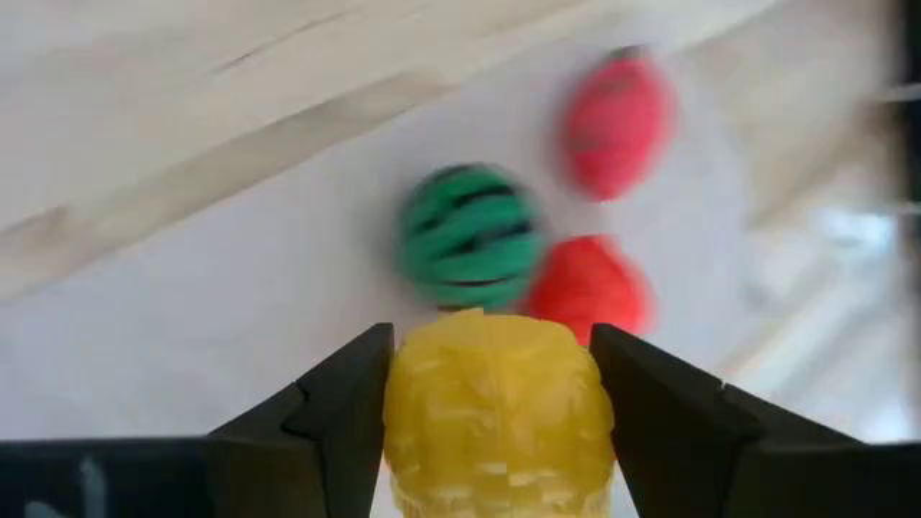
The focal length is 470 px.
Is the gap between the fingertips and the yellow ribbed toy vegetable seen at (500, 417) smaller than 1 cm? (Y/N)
N

